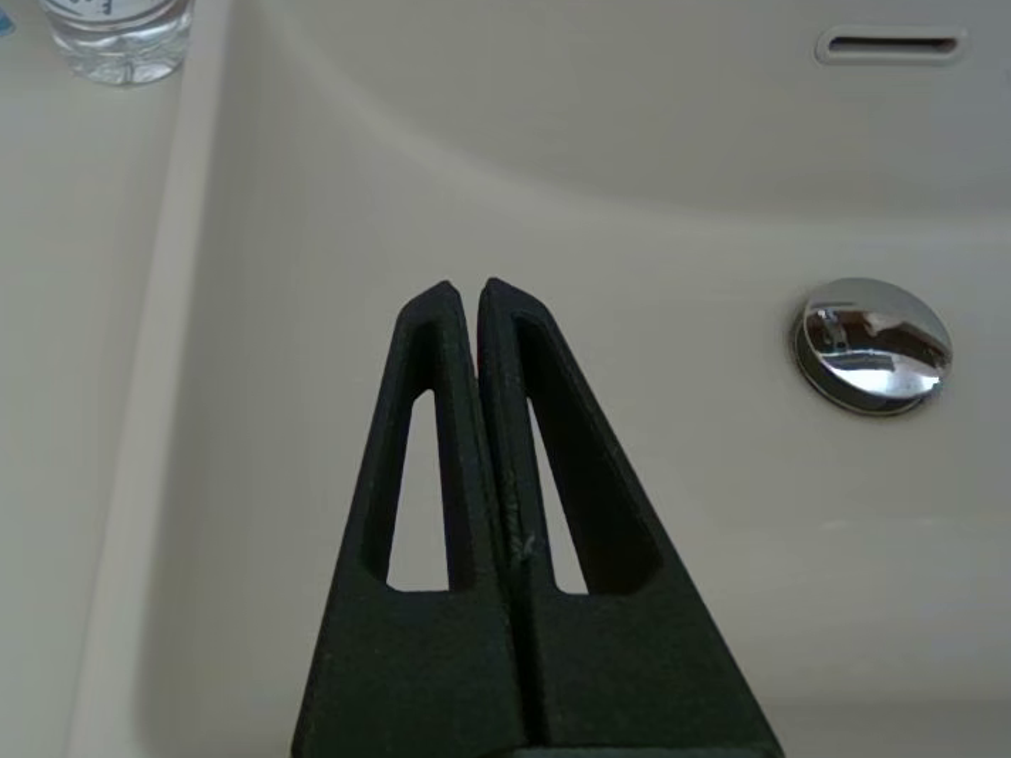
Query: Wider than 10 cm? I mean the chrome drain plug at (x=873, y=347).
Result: No.
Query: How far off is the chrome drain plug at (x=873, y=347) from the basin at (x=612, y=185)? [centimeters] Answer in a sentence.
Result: The distance from the basin at (x=612, y=185) to the chrome drain plug at (x=873, y=347) is 14.3 cm.
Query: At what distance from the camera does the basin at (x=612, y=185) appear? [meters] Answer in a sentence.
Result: The basin at (x=612, y=185) is at a depth of 0.459 m.
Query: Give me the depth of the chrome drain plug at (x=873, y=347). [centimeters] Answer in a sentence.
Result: In camera coordinates, the chrome drain plug at (x=873, y=347) has a depth of 41.7 cm.
